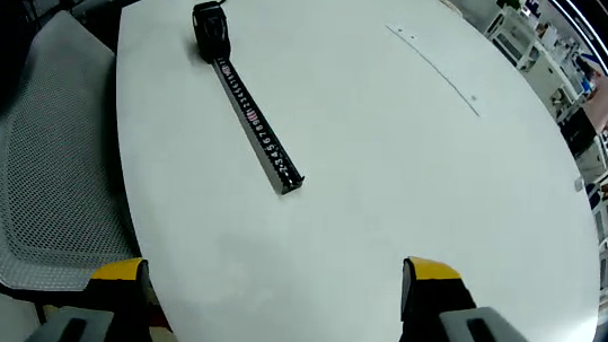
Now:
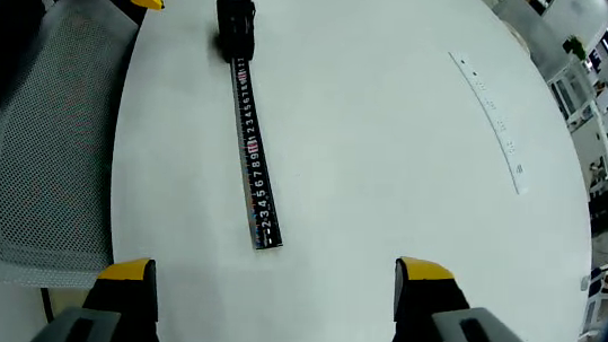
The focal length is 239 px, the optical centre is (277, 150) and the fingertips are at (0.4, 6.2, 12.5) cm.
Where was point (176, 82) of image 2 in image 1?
[167, 85]
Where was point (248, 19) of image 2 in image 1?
[224, 24]
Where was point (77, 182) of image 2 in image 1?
[85, 185]
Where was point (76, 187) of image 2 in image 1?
[85, 190]
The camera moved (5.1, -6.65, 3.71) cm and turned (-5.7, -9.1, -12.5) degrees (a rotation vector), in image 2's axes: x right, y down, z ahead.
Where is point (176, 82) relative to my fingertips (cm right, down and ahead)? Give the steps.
Match in image 1: (167, 85)
Lens distortion: noticeable, but triangulation still works here
Without the rotation = (167, 85) rotated by (5.7, 9.1, 12.5) degrees = (225, 45)
Parallax in x = 225 - 176 = 49 px
Pixels from centre = 225 - 277 = -52 px
Depth = (focal length × move right - pixels from centre × move ahead) / parallax = (239 × 5.1 - (-52) × 3.71) / 49 = (1218.9 - (-192.92)) / 49 = 1411.82 / 49 = 28.8 cm
Right of the camera ≈ -13.4 cm
Down from the camera ≈ -9.0 cm
Offset = (right, down, depth) - fingertips = (-13.4, -9.0, 28.8) - (0.4, 6.2, 12.5) = (-13.8, -15.2, 16.3) cm
Would closing now pinch that exact spot? no
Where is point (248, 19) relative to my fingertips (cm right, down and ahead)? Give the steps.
Match in image 1: (224, 24)
Lens distortion: noticeable, but triangulation still works here
Without the rotation = (224, 24) rotated by (5.7, 9.1, 12.5) degrees = (293, -11)
Parallax in x = 293 - 248 = 45 px
Pixels from centre = 293 - 277 = 16 px
Depth = (focal length × move right - pixels from centre × move ahead) / parallax = (239 × 5.1 - 16 × 3.71) / 45 = (1218.9 - 59.36) / 45 = 1159.54 / 45 = 25.8 cm
Right of the camera ≈ -3.5 cm
Down from the camera ≈ -16.0 cm
Offset = (right, down, depth) - fingertips = (-3.5, -16.0, 25.8) - (0.4, 6.2, 12.5) = (-3.9, -22.2, 13.3) cm
Would closing now pinch that exact spot? no
